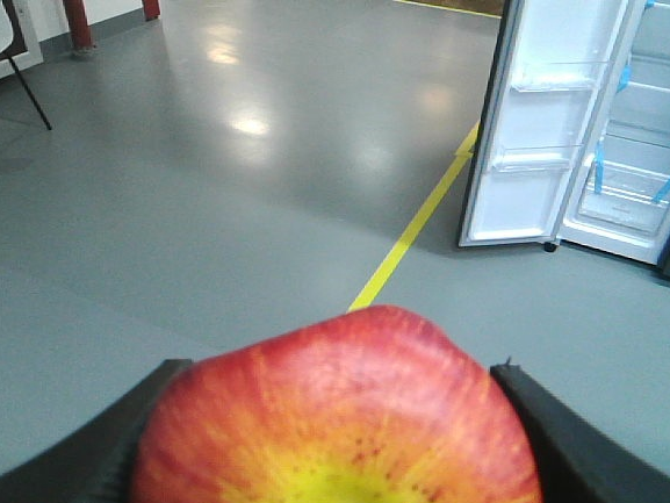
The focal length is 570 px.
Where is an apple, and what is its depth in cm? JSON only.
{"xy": [350, 435], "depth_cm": 8.5}
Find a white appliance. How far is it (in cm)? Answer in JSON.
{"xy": [597, 134], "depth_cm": 190.4}
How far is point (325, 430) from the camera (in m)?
0.08
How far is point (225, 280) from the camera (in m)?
1.96
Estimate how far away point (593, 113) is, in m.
1.79
